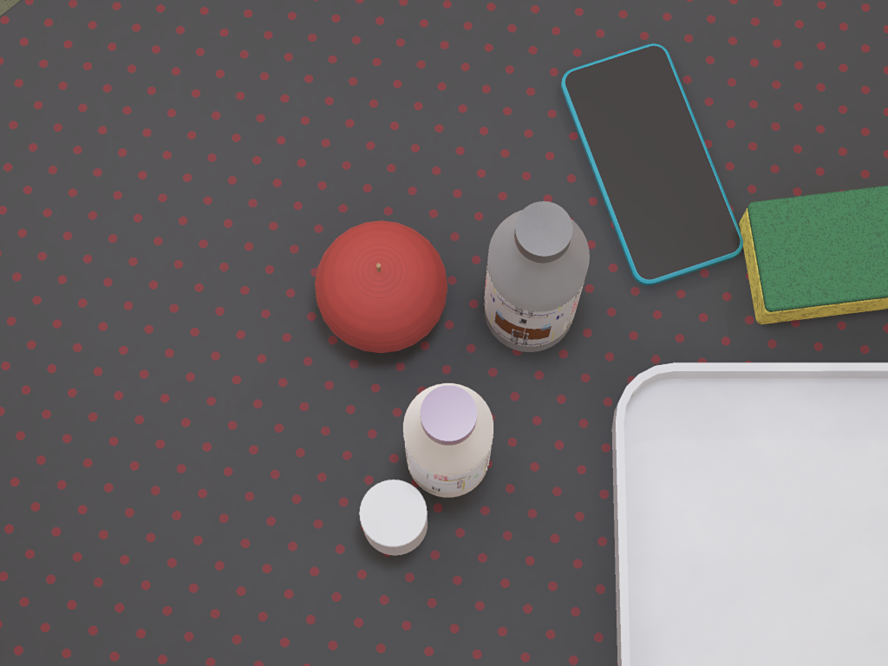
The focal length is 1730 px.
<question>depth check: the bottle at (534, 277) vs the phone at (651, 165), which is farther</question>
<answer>The phone</answer>
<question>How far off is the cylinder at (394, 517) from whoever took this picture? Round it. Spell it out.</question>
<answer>Ninety-nine centimetres</answer>
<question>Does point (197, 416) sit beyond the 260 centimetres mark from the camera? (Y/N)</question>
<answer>N</answer>
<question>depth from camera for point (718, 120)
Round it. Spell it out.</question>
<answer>One hundred nine centimetres</answer>
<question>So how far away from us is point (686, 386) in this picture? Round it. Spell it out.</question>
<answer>One hundred five centimetres</answer>
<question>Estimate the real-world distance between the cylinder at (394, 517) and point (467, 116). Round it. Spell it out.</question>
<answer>Twenty-seven centimetres</answer>
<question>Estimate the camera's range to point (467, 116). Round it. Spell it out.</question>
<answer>One hundred nine centimetres</answer>
